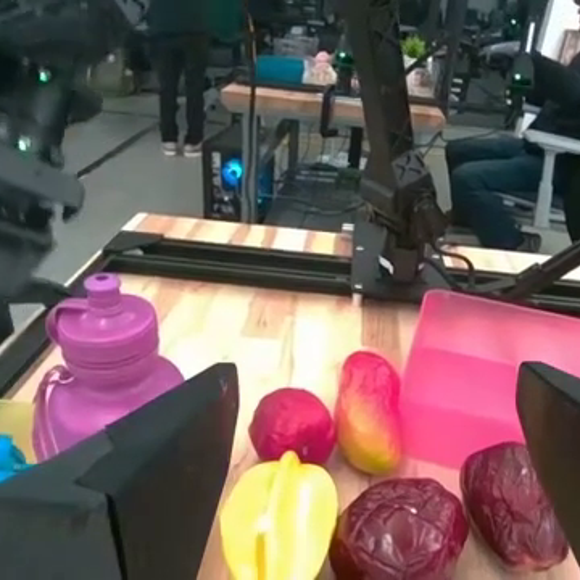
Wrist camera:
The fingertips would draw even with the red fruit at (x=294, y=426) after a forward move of 0.229 metres.
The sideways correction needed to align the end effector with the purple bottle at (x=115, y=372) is 0.119 metres to the left.
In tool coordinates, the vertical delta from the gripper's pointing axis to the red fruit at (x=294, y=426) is 0.165 metres down.
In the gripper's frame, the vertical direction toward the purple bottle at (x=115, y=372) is down.
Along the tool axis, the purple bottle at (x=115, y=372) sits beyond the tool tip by 0.127 metres.
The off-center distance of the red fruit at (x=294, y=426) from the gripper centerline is 0.044 metres to the left.
